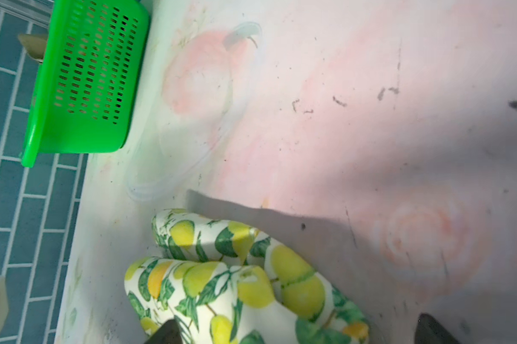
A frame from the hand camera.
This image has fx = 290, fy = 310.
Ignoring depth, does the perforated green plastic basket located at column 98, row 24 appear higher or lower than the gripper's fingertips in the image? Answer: higher
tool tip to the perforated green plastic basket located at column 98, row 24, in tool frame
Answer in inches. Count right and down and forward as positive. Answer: -9.4, -2.9, +12.6
